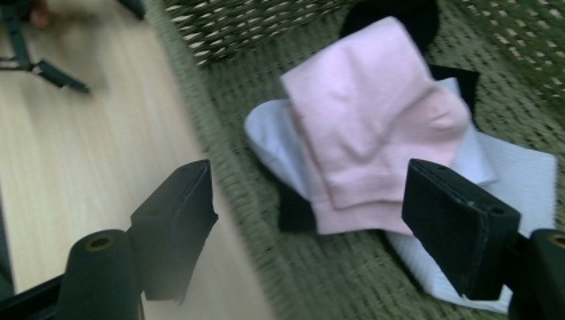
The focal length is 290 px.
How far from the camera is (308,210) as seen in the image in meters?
0.21

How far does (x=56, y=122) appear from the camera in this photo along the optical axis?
27.1cm

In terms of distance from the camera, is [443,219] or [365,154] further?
[365,154]

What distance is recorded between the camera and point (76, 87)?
26.1 centimetres

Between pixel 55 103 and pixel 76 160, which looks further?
pixel 55 103

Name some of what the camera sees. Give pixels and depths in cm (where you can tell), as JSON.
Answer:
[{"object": "folded pink cloth", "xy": [373, 127], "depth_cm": 17.5}, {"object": "pale blue-white cloth", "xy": [527, 166], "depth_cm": 20.9}, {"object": "black cloth", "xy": [401, 15]}]

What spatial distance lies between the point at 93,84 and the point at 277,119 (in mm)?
198

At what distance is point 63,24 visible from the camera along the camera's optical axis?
0.31 meters

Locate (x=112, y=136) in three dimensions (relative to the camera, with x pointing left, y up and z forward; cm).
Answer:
(15.3, 2.1, 26.1)

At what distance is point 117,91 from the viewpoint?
0.903 feet

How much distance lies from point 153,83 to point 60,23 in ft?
0.46

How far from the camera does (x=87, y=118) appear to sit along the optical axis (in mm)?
269

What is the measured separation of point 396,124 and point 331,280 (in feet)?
0.38

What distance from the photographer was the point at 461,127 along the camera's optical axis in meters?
0.17

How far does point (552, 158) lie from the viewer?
0.21m

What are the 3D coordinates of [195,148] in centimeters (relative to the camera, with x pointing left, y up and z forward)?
(7.5, 0.9, 25.1)

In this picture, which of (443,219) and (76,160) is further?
(76,160)

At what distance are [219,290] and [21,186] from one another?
20.1 centimetres
